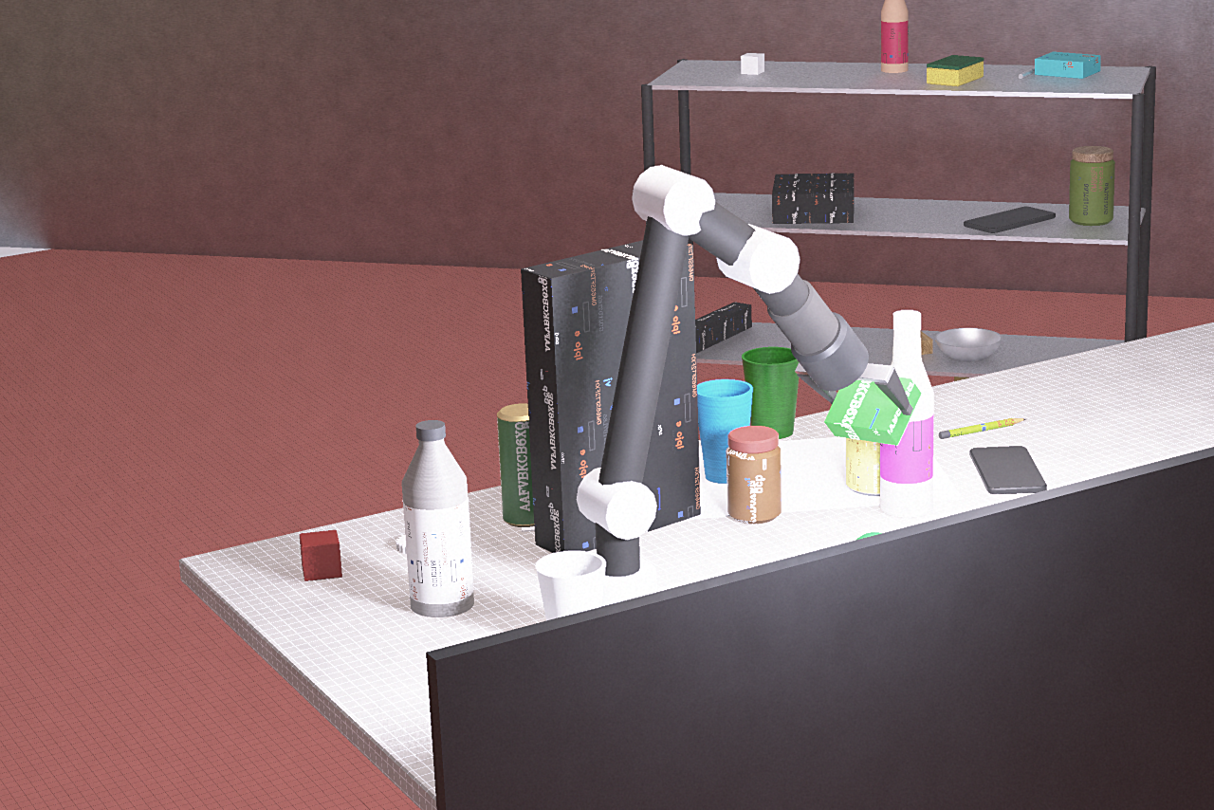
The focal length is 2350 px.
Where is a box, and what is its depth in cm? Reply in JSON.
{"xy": [582, 388], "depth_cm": 254.1}
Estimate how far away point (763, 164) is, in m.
6.236
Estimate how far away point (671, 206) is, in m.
2.341
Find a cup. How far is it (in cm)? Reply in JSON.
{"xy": [719, 420], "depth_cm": 275.3}
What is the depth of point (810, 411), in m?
5.287
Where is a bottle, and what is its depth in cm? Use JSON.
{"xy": [437, 527], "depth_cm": 241.7}
